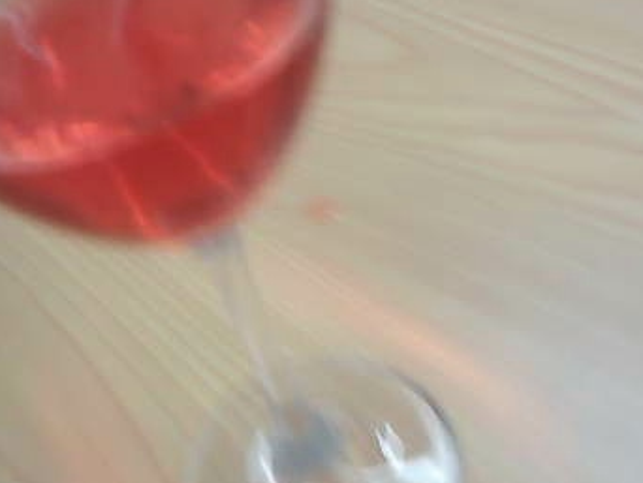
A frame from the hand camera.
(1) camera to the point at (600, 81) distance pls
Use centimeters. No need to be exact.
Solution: Its depth is about 33cm.
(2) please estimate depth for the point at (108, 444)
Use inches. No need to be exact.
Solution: Roughly 10in from the viewpoint.
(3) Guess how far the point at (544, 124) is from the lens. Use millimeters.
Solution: About 319mm.
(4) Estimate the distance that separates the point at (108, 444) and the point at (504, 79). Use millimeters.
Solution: About 207mm apart.
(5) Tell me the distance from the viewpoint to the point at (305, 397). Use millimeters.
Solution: 248mm from the camera.
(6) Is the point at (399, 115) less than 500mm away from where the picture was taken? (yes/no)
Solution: yes
